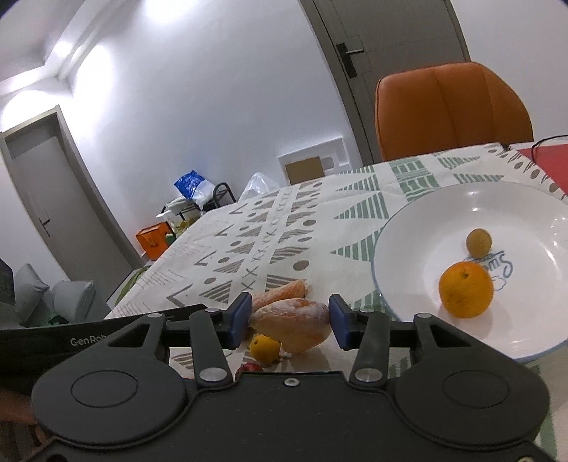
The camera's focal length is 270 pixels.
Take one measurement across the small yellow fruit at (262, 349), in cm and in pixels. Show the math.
Real size ≈ 2.6 cm
Edges: (249, 344), (279, 357)
Size in pixels = √((279 - 249)² + (357 - 344)²) = 33 px
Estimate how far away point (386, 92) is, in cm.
57.9
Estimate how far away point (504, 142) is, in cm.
50.8
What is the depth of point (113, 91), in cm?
166.0
